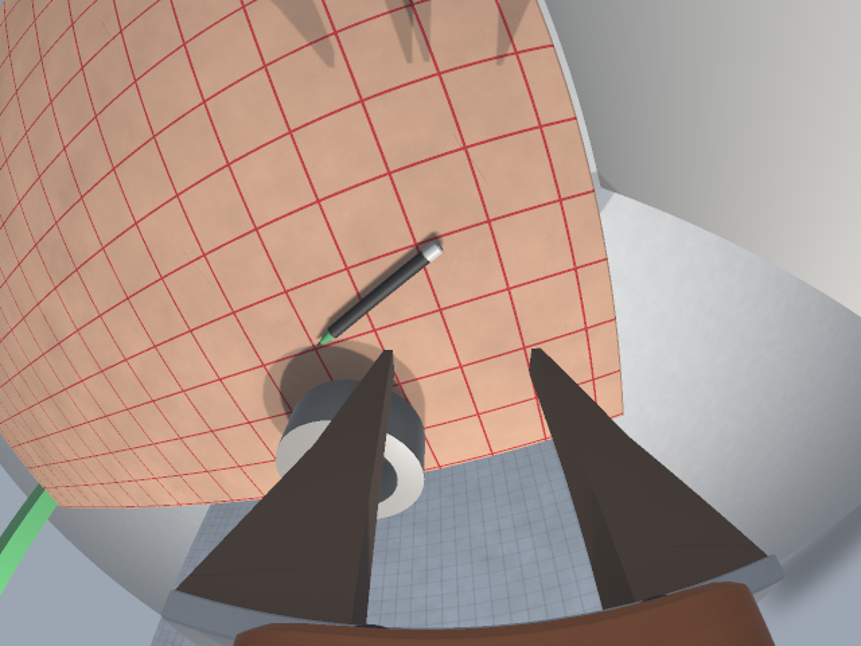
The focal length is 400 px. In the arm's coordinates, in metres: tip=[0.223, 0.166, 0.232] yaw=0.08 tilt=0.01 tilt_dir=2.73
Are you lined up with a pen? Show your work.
Pen: pixel (382, 291)
Going straight down, the gripper lands at: (447, 245)
Gap right in the image: about -0.042 m
Gap up in the image: about -0.028 m
Image right, in the arm's axes = (cos(yaw), sin(yaw)) = (cos(0.08), sin(0.08)) = (0.997, 0.080)
Image up, in the arm's axes = (-sin(yaw), cos(yaw)) = (-0.080, 0.997)
Move = gap right * image right + gap up * image up = -0.042 * (0.997, 0.080) + (-0.028) * (-0.080, 0.997) = (-0.040, -0.031) m
Goal = tip + move = (0.223, 0.166) + (-0.040, -0.031) = (0.183, 0.135) m
Length of the move = sqrt((-0.040)^2 + (-0.031)^2) = 0.051 m
Lined up (within 0.02 m)? 0.051 >= 0.02, so no
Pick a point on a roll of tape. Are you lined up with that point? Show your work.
Roll of tape: pixel (397, 446)
Going straight down, the gripper lands at: (447, 245)
Gap right in the image: about -0.035 m
Gap up in the image: about -0.127 m
Image right, in the arm's axes = (cos(yaw), sin(yaw)) = (cos(0.08), sin(0.08)) = (0.997, 0.080)
Image up, in the arm's axes = (-sin(yaw), cos(yaw)) = (-0.080, 0.997)
Move = gap right * image right + gap up * image up = -0.035 * (0.997, 0.080) + (-0.127) * (-0.080, 0.997) = (-0.025, -0.129) m
Goal = tip + move = (0.223, 0.166) + (-0.025, -0.129) = (0.198, 0.037) m
Length of the move = sqrt((-0.025)^2 + (-0.129)^2) = 0.131 m
Lined up (within 0.02 m)? 0.131 >= 0.02, so no
